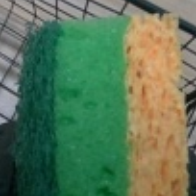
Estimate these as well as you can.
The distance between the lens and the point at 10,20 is 8.4 inches.
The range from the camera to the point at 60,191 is 2.5 inches.
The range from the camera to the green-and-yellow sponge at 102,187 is 2.5 inches.
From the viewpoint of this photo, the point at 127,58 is 2.7 inches away.
